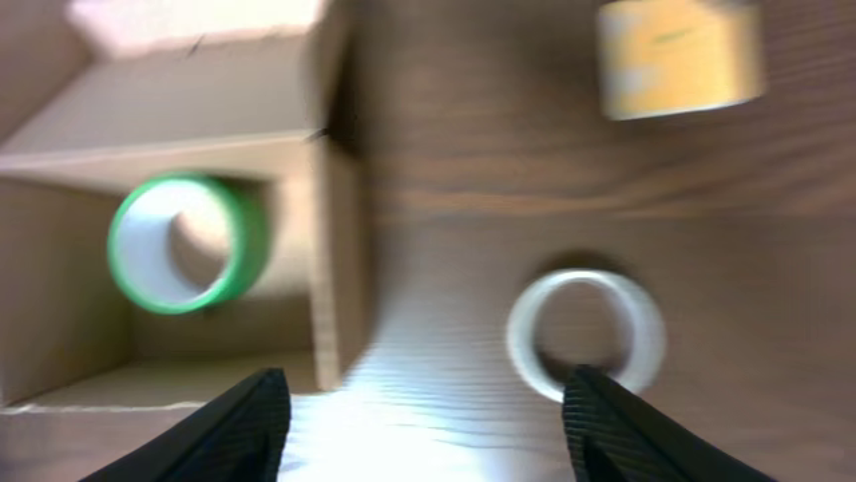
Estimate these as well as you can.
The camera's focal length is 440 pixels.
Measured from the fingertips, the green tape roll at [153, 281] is 0.280 metres away.
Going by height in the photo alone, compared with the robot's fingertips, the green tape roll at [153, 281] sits higher.
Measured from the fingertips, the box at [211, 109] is 0.230 metres away.
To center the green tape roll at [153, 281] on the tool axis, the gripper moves 0.191 metres to the left and 0.081 metres down.
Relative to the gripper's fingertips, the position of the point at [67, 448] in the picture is lower.
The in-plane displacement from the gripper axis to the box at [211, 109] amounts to 0.126 metres to the left and 0.035 metres up.
